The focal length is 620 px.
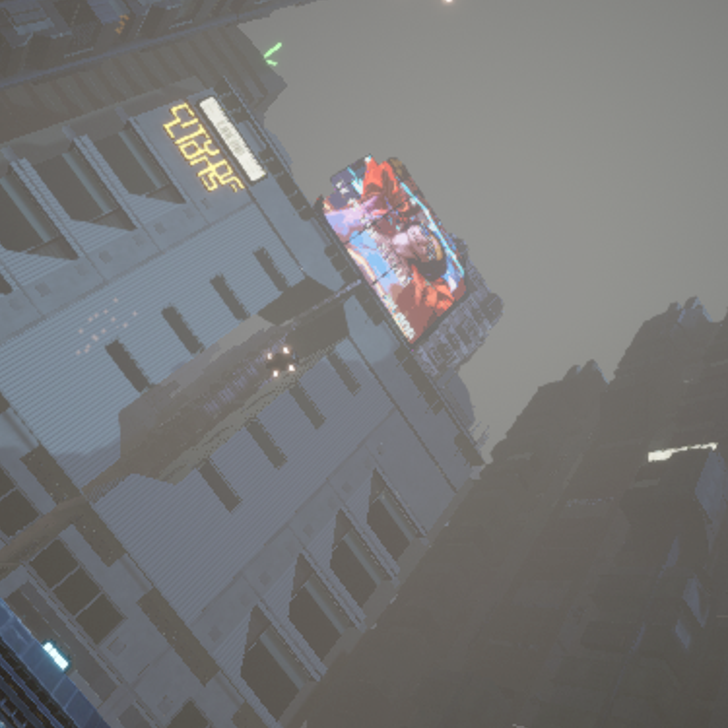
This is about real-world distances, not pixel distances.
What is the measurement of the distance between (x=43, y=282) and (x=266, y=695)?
37.9m

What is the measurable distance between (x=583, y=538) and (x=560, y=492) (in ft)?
37.3

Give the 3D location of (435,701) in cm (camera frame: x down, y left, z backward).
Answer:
(2680, -542, -4953)

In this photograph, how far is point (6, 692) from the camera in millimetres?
18403

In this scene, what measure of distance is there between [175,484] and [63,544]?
31.6 ft

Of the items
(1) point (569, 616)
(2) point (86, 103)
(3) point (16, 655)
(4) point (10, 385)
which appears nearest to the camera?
(3) point (16, 655)

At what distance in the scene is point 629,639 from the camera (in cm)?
4433

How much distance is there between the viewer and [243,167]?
61.9 m

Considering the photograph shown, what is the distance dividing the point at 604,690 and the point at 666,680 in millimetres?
3834

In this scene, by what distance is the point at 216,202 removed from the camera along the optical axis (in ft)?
194

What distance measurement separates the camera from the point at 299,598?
5433 cm

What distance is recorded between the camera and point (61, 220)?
161 ft

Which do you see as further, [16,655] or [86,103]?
[86,103]

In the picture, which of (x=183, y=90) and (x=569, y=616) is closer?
(x=569, y=616)

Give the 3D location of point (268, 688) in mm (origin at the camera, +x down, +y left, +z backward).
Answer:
(26783, 8077, -50504)

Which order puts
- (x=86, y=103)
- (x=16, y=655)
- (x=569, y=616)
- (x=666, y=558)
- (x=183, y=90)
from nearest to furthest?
1. (x=16, y=655)
2. (x=666, y=558)
3. (x=569, y=616)
4. (x=183, y=90)
5. (x=86, y=103)

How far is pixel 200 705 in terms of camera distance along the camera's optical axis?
46.3 m

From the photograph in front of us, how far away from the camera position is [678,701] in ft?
135

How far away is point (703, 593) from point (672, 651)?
256 inches

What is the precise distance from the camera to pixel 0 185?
1865 inches

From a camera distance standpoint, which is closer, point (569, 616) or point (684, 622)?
point (684, 622)

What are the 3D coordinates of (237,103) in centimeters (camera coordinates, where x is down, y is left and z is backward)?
(-2692, 1340, -6383)

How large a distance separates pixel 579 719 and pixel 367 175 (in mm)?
56673
